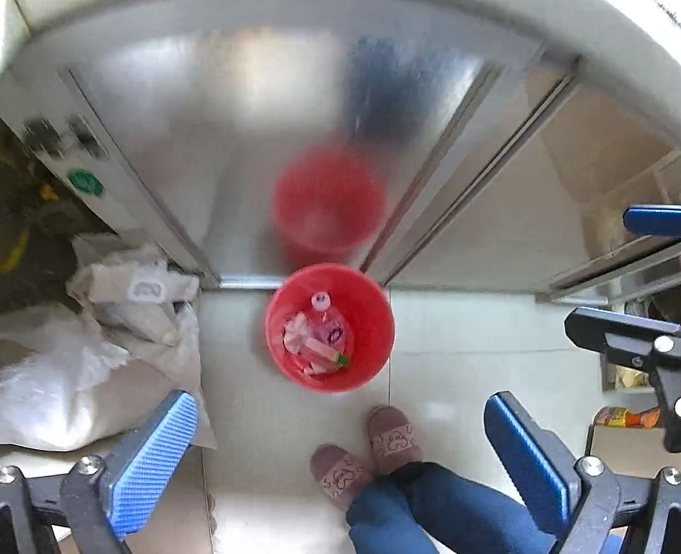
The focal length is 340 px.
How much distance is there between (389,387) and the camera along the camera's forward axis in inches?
30.52

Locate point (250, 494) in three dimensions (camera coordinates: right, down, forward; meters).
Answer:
(-0.214, 0.513, 0.669)

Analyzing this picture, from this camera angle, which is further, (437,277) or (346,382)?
(437,277)

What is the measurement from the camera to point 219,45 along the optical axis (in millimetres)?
163

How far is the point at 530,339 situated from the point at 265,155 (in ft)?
2.867

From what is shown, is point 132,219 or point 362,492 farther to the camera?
point 362,492

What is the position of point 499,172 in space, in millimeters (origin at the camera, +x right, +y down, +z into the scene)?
(163, -108, 312)

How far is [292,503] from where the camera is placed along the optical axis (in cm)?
67.7

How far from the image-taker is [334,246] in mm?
544

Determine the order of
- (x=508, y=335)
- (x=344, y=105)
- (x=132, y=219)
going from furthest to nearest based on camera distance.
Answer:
(x=508, y=335), (x=132, y=219), (x=344, y=105)

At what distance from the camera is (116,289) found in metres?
0.429

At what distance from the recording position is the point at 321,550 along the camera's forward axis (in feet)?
2.140

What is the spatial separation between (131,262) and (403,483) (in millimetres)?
649

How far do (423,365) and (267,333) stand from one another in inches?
17.23

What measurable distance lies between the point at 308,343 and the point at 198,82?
577 millimetres

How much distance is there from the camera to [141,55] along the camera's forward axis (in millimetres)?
154

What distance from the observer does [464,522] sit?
40.7cm

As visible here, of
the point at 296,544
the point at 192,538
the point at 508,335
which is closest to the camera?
the point at 192,538

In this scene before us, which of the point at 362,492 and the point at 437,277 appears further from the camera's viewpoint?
the point at 437,277

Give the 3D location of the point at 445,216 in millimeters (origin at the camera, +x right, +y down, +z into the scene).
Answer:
(140, -81, 434)

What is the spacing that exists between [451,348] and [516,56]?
74.8 centimetres

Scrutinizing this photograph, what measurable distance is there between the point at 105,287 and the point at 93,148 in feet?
0.809

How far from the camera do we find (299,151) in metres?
0.297
